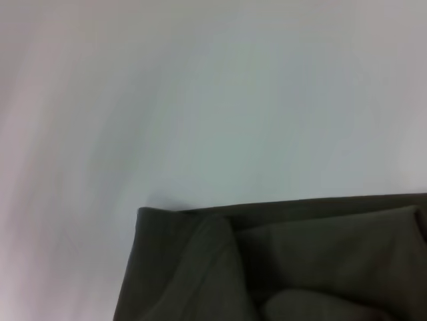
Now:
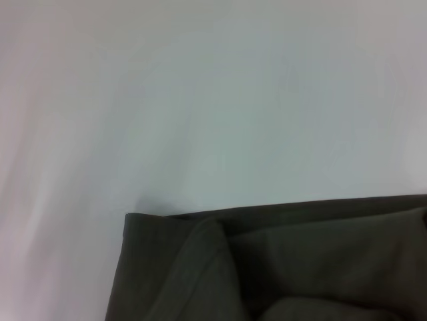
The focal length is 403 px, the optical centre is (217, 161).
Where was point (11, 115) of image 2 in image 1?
[30, 113]
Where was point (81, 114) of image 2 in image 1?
[96, 113]
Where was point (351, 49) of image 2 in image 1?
[353, 55]
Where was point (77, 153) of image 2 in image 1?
[92, 150]
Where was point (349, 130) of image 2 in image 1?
[350, 132]
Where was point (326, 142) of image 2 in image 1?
[328, 143]
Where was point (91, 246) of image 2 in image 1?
[105, 238]
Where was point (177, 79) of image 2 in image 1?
[189, 82]
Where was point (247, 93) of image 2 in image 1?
[254, 96]
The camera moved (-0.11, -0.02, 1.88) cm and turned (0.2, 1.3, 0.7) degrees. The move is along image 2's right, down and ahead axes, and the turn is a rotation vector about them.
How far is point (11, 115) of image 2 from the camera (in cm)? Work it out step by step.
Match in image 1: (30, 113)
Lens distortion: small
With the camera's turn undone = (30, 113) rotated by (-0.2, -1.3, -0.7) degrees = (18, 116)
Shift in x = 18 - 11 = 7 px, too small to triangulate
Depth by eye ≈ 52.1 cm
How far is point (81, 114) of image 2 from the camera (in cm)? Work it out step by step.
Match in image 1: (96, 113)
Lens distortion: small
With the camera's turn undone = (96, 113) rotated by (-0.2, -1.3, -0.7) degrees = (85, 116)
Shift in x = 85 - 81 = 4 px, too small to triangulate
Depth by eye ≈ 43.2 cm
